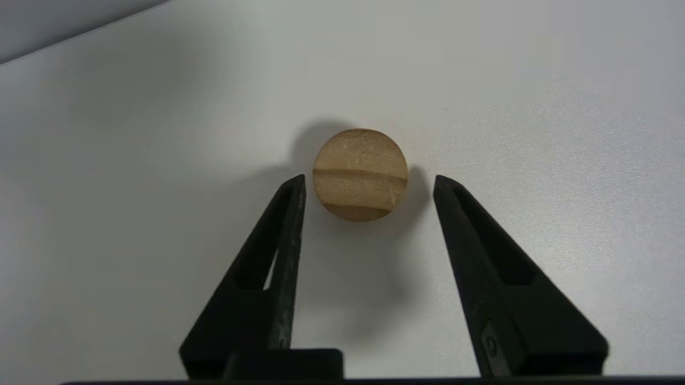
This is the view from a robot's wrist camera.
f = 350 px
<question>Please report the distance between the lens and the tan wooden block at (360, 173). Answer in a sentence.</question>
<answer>The tan wooden block at (360, 173) sits 120 millimetres from the camera.</answer>
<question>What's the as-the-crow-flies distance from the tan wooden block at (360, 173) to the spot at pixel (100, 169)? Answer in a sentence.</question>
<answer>The vector from the tan wooden block at (360, 173) to the spot at pixel (100, 169) has a length of 116 millimetres.</answer>
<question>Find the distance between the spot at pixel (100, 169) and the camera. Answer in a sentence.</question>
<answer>The spot at pixel (100, 169) has a depth from the camera of 150 millimetres.</answer>
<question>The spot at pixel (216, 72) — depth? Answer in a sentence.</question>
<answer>The estimated depth of the spot at pixel (216, 72) from the camera is 146 millimetres.</answer>
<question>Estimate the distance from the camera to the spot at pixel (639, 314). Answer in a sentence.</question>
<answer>The spot at pixel (639, 314) appears at a camera distance of 141 millimetres.</answer>
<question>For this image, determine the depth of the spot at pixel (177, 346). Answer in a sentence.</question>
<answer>The estimated depth of the spot at pixel (177, 346) from the camera is 152 millimetres.</answer>
